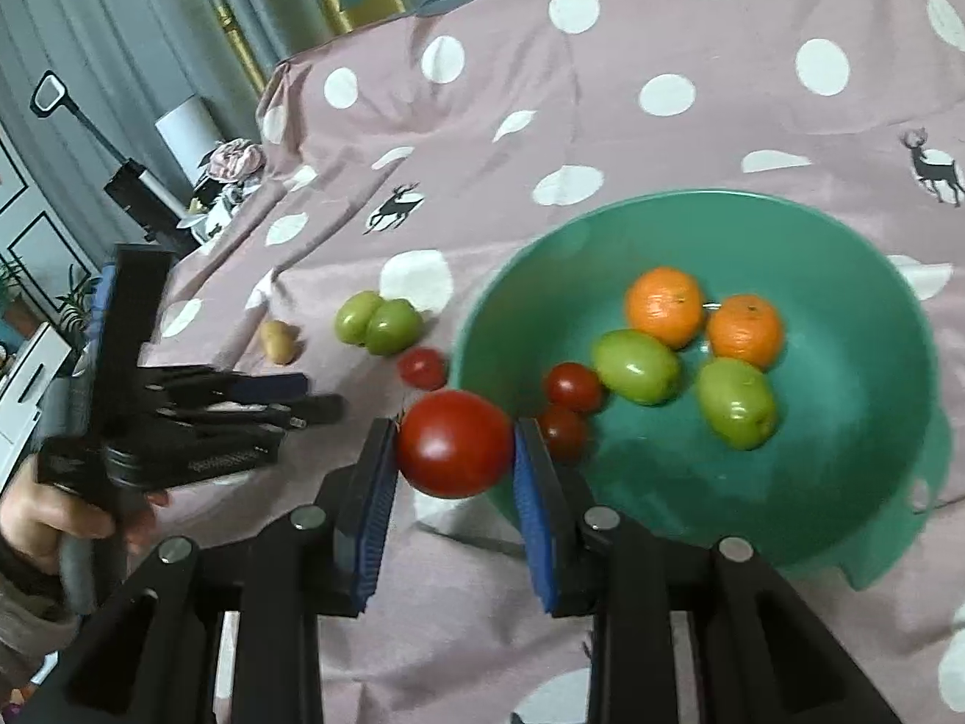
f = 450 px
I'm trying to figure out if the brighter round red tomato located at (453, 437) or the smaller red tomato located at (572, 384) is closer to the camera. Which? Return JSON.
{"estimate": "brighter round red tomato"}
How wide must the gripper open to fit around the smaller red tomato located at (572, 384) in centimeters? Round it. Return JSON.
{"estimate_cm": 3}
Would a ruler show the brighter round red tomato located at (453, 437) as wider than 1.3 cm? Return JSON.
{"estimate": true}
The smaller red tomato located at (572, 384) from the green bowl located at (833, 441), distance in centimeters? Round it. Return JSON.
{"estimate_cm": 14}
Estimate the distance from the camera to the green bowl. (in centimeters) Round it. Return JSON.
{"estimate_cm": 15}
